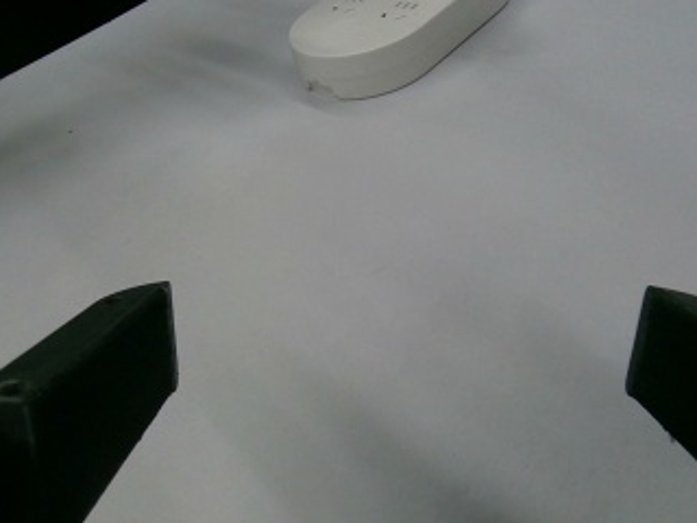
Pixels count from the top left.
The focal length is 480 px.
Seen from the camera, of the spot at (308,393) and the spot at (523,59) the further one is the spot at (523,59).
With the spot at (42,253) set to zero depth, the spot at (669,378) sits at -211 mm.
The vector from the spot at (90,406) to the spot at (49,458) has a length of 9 mm.
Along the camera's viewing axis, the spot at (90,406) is 69 mm out.
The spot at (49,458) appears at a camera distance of 61 mm.
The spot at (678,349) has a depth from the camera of 69 mm.
